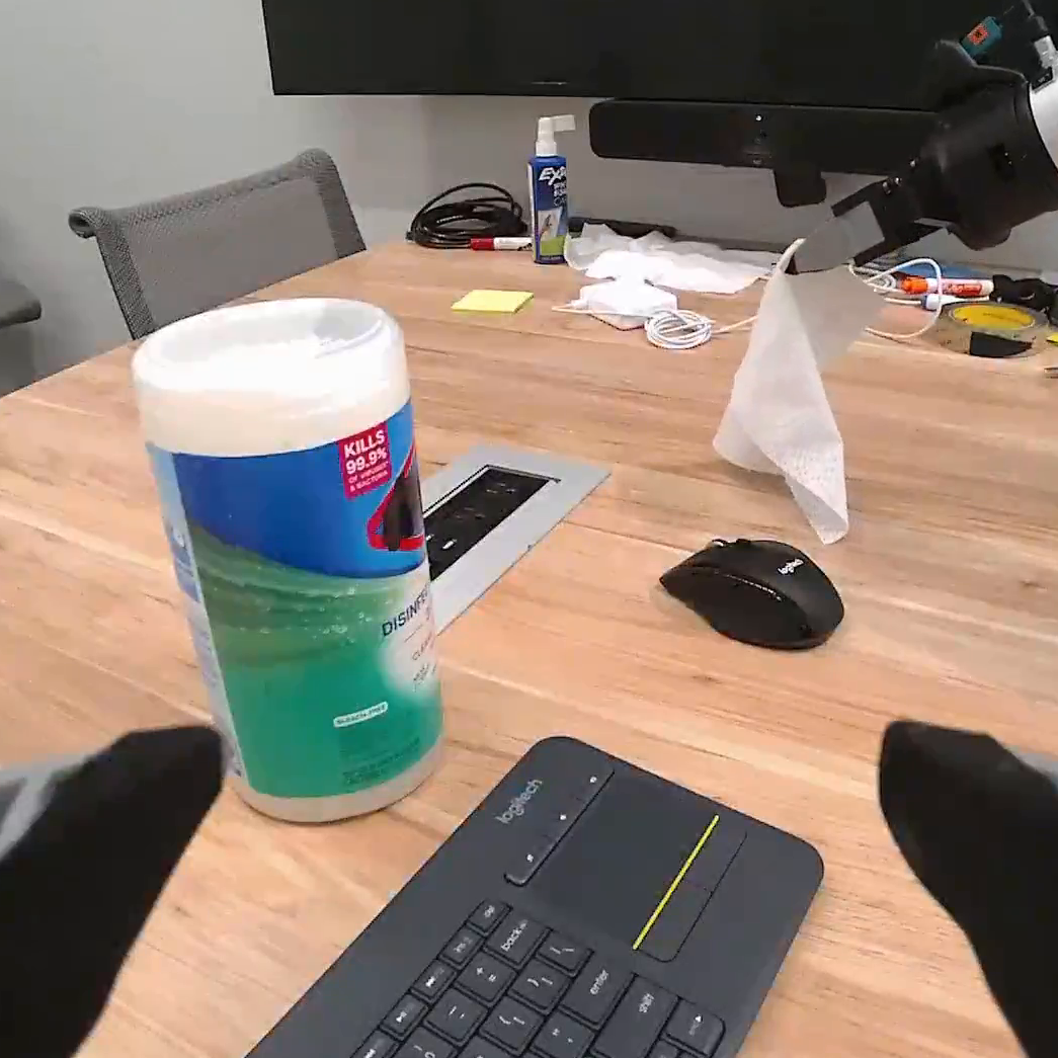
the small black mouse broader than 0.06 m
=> yes
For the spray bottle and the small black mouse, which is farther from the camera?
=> The spray bottle, it's more distant.
